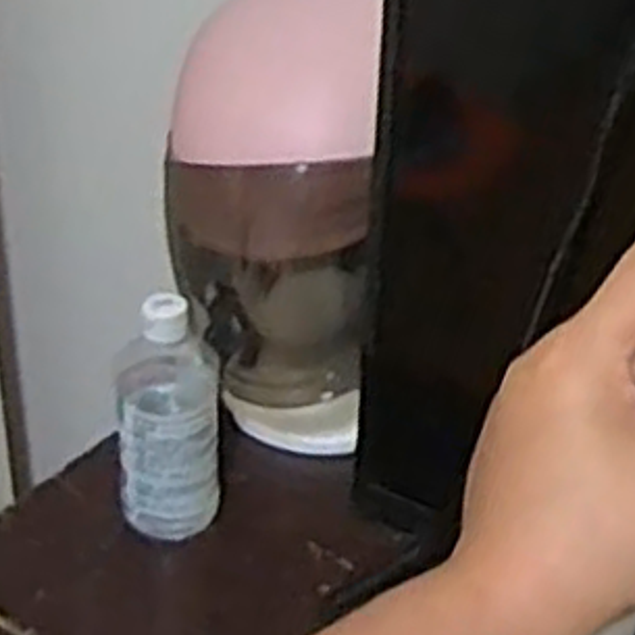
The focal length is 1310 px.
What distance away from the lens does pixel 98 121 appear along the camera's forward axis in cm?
143.9

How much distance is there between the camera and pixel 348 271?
89.5 cm

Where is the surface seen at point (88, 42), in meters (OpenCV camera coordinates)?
(-0.247, -0.296, 1.407)

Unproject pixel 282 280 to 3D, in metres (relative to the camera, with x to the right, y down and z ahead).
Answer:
(-0.025, -0.026, 0.905)

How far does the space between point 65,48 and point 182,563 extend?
0.677 metres

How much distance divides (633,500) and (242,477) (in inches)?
26.08

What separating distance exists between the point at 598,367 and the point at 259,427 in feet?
2.152

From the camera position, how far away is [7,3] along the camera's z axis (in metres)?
1.362

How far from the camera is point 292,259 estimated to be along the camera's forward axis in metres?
0.888

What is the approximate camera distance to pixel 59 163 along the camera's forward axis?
4.764 ft

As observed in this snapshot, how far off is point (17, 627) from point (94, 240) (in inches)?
27.58

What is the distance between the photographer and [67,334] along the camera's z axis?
152.2 cm

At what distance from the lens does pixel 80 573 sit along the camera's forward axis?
0.896m

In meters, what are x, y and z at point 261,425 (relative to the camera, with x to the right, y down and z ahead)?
(-0.043, 0.083, 0.994)

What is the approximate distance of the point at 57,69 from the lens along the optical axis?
4.624 feet

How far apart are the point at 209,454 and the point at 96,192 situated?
630mm

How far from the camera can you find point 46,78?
1410 mm
